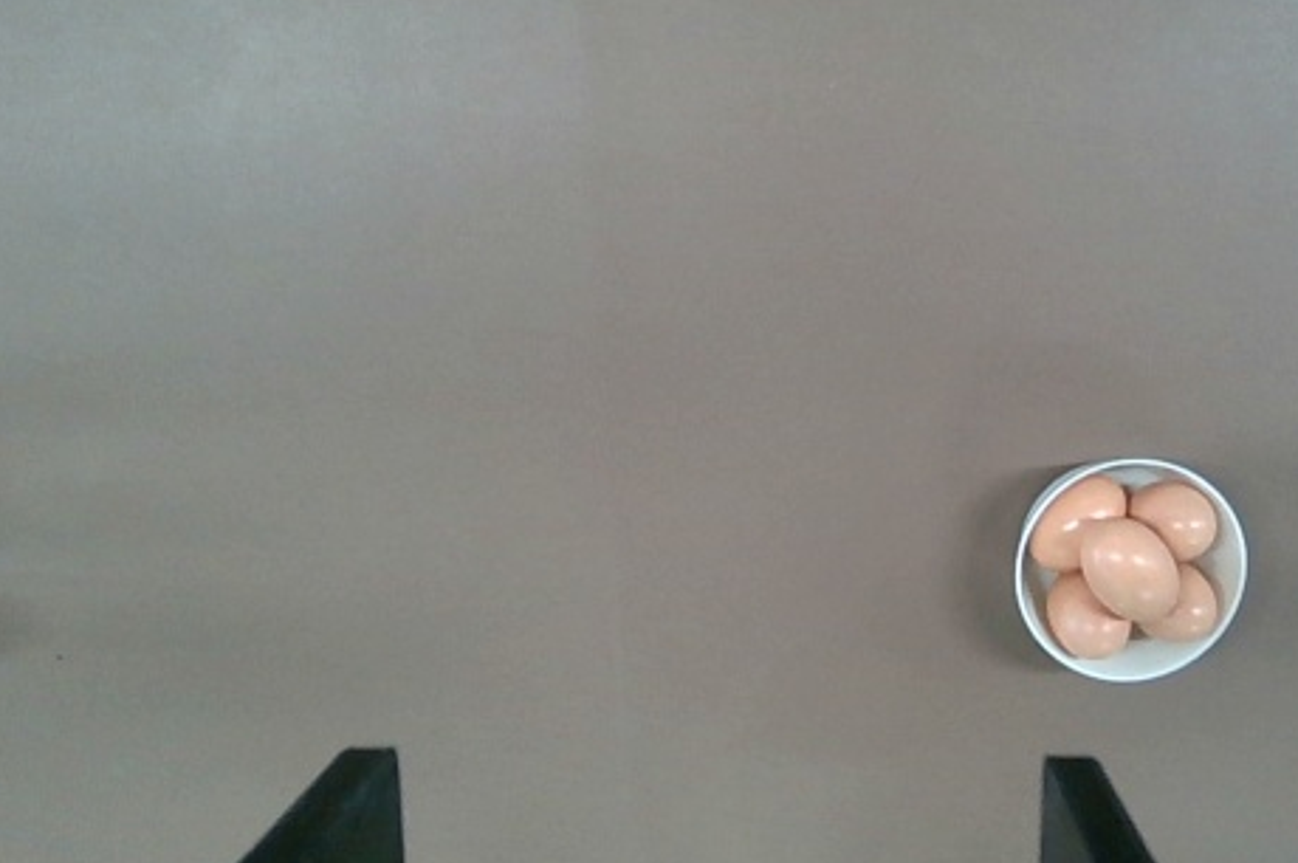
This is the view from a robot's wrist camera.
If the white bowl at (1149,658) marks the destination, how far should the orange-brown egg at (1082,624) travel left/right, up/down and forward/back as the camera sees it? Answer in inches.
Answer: 1.6 right, 0.9 down, 0.7 forward
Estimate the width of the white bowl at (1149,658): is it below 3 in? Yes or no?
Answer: no
